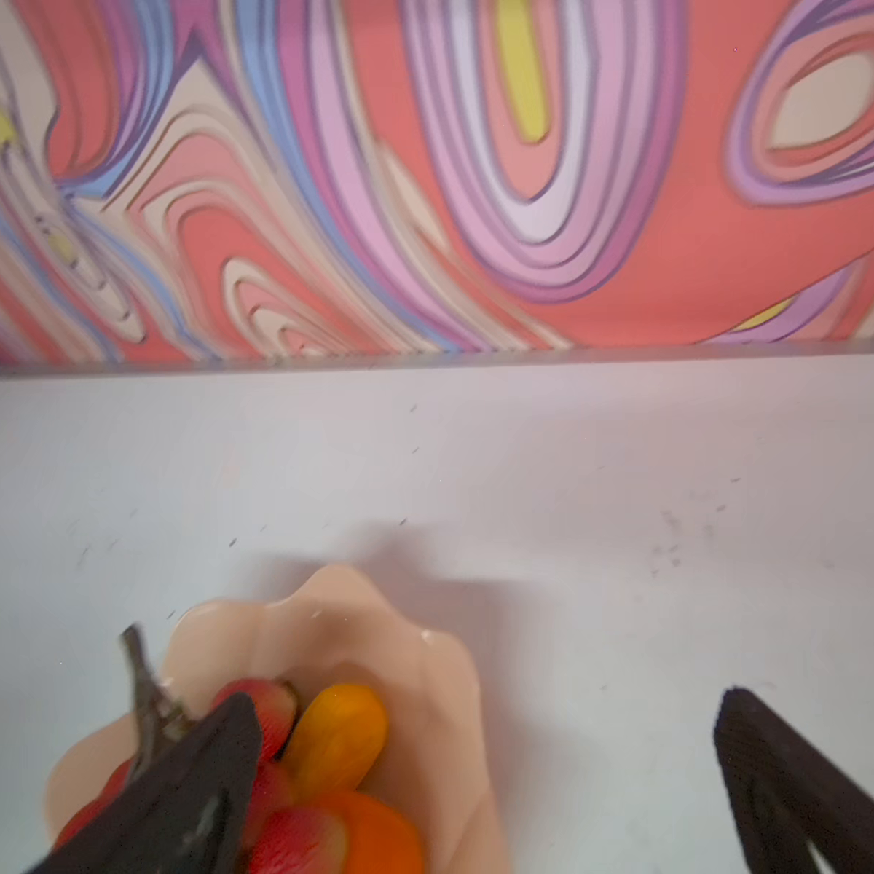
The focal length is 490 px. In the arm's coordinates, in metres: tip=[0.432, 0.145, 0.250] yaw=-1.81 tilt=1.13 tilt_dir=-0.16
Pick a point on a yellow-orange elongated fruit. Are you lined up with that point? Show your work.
Yellow-orange elongated fruit: at (339, 738)
Going straight down, the gripper lands at: (546, 794)
Error right in the image ≈ -0.111 m
Error up in the image ≈ 0.025 m
Image right, in the arm's axes = (cos(yaw), sin(yaw)) = (cos(-1.81), sin(-1.81)) = (-0.237, -0.972)
Image up, in the arm's axes = (-sin(yaw), cos(yaw)) = (0.972, -0.237)
Move = error right × image right + error up × image up = -0.111 × (-0.237, -0.972) + 0.025 × (0.972, -0.237) = (0.051, 0.102) m
New position = tip + move = (0.432, 0.145) + (0.051, 0.102) = (0.483, 0.247) m
Length of the move = √(0.051² + 0.102²) = 0.114 m
Lined up (within 0.02 m)? 0.114 ≥ 0.02, so no
